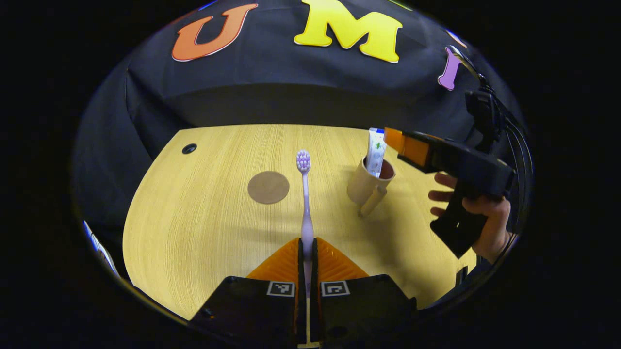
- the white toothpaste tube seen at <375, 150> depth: 258 mm
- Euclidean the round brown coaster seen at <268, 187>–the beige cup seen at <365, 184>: 203 mm
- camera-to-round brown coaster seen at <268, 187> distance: 333 mm
